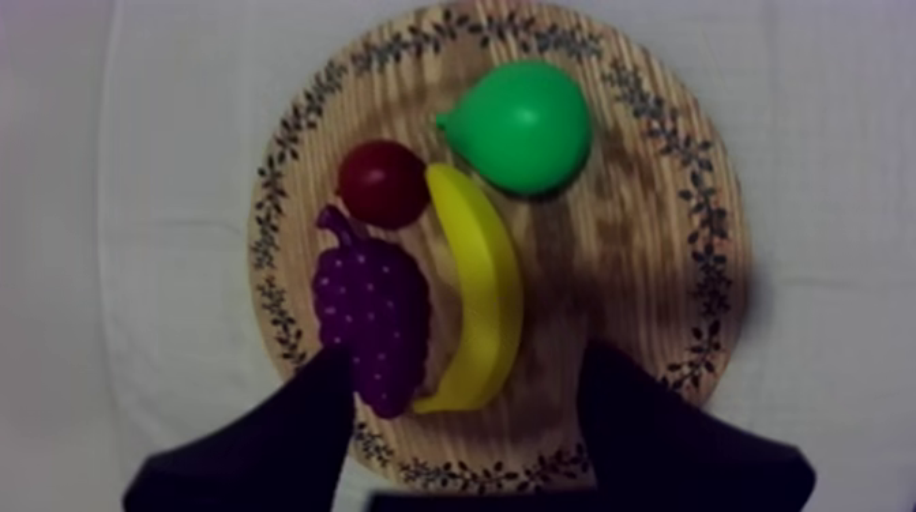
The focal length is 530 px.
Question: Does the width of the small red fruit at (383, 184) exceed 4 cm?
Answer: yes

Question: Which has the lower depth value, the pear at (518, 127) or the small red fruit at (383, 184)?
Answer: the pear

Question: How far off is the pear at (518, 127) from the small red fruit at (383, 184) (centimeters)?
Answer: 8.6 cm

